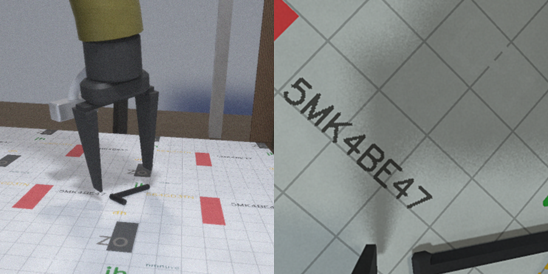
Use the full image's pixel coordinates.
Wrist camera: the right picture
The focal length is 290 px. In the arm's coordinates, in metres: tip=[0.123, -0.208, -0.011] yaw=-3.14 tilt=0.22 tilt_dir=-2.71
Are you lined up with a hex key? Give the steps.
Hex key: at (489, 254)
Spot straight below the gripper: (475, 237)
Error right in the image ≈ 0.002 m
Error up in the image ≈ -0.003 m
Image right, in the arm's axes = (cos(yaw), sin(yaw)) = (cos(-3.14), sin(-3.14)) = (-1.000, -0.002)
Image up, in the arm's axes = (-sin(yaw), cos(yaw)) = (0.002, -1.000)
Move = error right × image right + error up × image up = 0.002 × (-1.000, -0.002) + (-0.003) × (0.002, -1.000) = (-0.002, 0.003) m
Target = tip + move = (0.123, -0.208) + (-0.002, 0.003) = (0.121, -0.205) m
Distance to move = √((-0.002)² + 0.003²) = 0.004 m
Lined up (within 0.02 m)? 0.004 < 0.02, so yes
